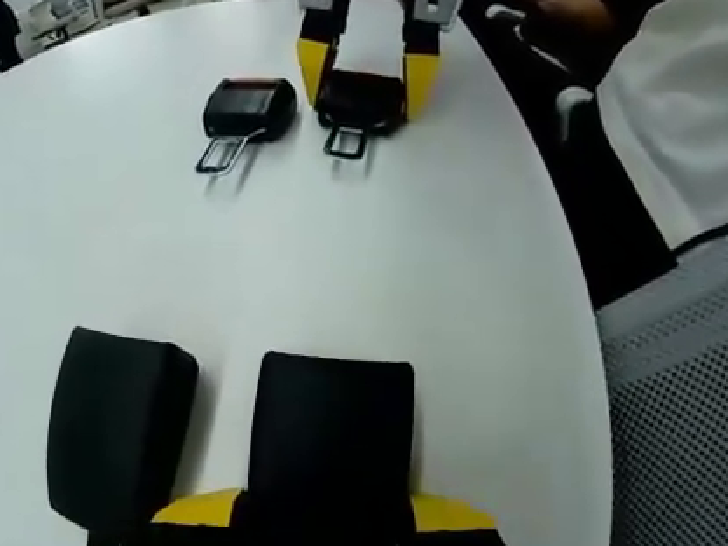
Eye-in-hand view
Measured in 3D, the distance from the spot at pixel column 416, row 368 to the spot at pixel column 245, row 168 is 14.2 cm.
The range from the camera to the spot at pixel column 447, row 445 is 13.2 cm.
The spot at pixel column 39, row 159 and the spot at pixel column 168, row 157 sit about 13.4 cm from each other.
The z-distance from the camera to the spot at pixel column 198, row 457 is 11.7 cm.
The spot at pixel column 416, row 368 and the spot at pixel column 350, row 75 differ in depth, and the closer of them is the spot at pixel column 416, row 368.
